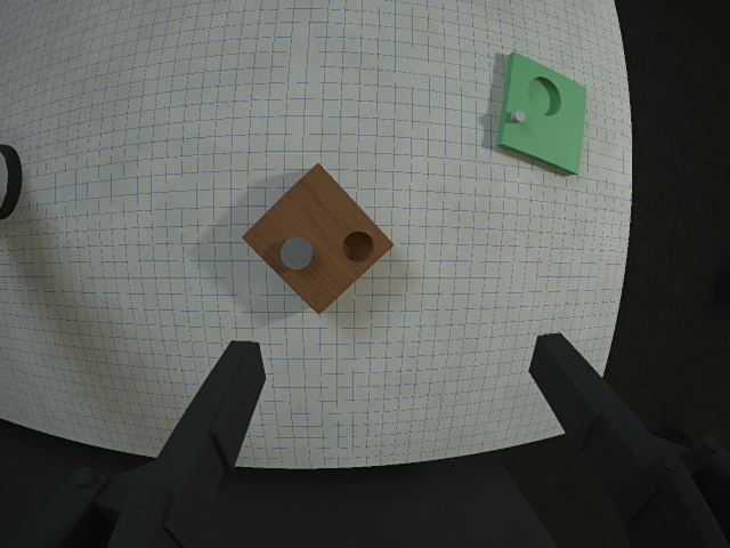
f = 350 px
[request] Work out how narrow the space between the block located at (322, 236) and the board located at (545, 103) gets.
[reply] Approx. 14.3 cm
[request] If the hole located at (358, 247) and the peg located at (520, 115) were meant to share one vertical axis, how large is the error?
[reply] Approx. 19.9 cm
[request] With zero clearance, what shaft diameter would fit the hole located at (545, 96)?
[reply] Approx. 4.3 cm
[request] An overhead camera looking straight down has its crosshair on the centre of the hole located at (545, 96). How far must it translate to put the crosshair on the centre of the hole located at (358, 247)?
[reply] Approx. 24.8 cm
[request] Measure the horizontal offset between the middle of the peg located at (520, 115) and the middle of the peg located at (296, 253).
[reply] Approx. 24.1 cm
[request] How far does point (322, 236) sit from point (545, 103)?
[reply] Approx. 27.0 cm
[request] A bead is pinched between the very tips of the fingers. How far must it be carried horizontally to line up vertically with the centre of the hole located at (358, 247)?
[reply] Approx. 1.1 cm
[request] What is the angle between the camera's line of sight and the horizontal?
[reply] Approx. 76 deg
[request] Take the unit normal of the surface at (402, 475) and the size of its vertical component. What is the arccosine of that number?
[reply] Approx. 90 deg
